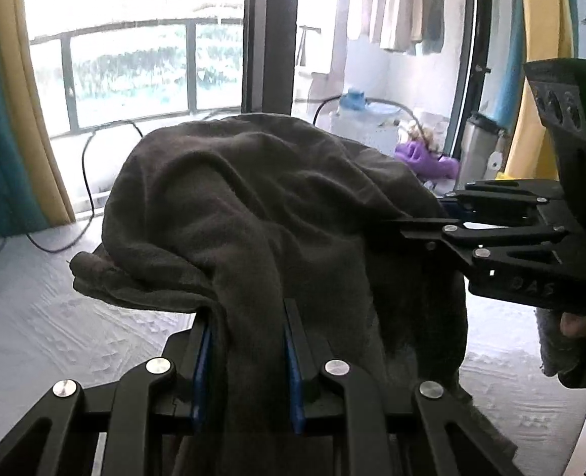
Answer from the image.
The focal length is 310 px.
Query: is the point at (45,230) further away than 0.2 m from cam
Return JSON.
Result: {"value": true}
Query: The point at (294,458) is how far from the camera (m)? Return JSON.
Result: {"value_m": 0.087}
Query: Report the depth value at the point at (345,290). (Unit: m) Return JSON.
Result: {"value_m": 0.136}
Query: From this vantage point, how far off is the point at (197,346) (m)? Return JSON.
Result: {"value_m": 0.084}
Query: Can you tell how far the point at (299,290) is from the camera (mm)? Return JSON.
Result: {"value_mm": 130}
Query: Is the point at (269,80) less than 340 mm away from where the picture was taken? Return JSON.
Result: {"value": false}
